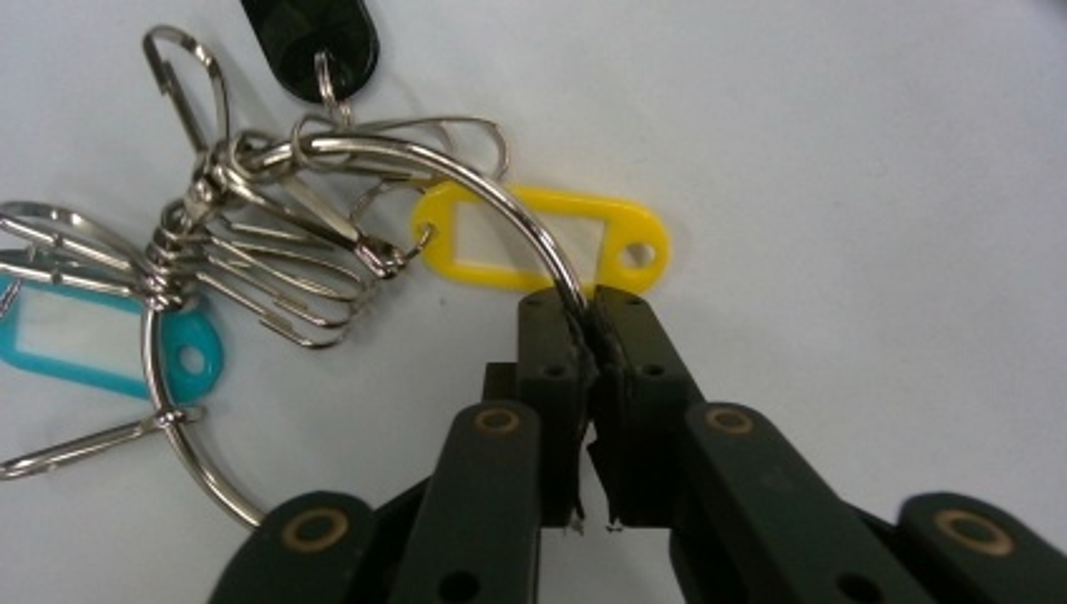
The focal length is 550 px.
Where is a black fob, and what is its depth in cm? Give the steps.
Location: (308, 44)
Edges: (262, 51), (378, 51)
Apparent span = 378 - 262 = 116 px
Actual span ≈ 2.2 cm
Depth = focal length · actual span / apparent span = 550 · 2.2 / 116 = 10.4 cm
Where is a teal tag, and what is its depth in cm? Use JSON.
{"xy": [76, 333], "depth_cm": 11.0}
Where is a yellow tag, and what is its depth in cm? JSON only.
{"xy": [627, 227], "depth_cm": 9.8}
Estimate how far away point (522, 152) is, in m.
0.108
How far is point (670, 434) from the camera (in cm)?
7.3
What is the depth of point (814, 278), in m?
0.108
